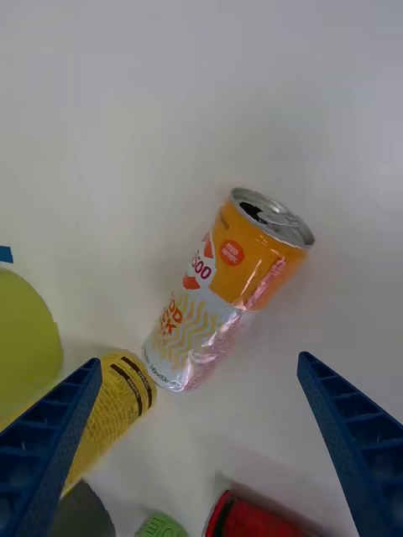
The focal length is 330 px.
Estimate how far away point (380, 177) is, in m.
0.168
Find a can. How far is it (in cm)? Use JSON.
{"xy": [251, 247], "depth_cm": 15.9}
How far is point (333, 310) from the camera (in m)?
0.199
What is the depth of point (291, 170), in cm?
18.9
